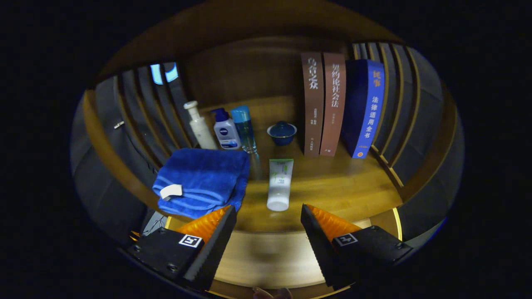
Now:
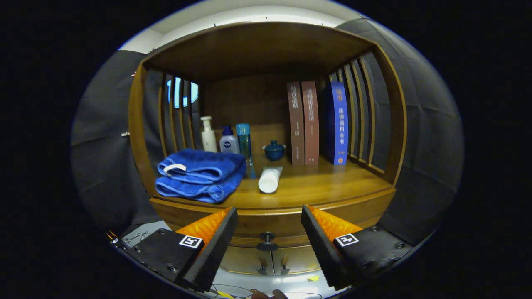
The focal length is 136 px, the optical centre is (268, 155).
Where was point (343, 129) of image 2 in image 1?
[372, 122]
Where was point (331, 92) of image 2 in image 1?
[366, 74]
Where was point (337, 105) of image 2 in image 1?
[372, 93]
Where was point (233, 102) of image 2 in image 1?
[225, 72]
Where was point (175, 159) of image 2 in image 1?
[167, 174]
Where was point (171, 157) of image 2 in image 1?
[163, 173]
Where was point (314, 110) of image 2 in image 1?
[340, 94]
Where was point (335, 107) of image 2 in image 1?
[369, 94]
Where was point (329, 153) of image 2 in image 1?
[349, 140]
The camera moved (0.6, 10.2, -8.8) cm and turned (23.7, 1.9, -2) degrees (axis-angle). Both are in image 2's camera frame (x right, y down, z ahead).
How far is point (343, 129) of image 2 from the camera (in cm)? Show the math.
Match in image 1: (372, 122)
Lens distortion: too large to triangulate
Depth ≈ 32.0 cm
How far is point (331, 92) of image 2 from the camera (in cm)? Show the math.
Match in image 1: (366, 74)
Lens distortion: too large to triangulate
Depth ≈ 30.6 cm
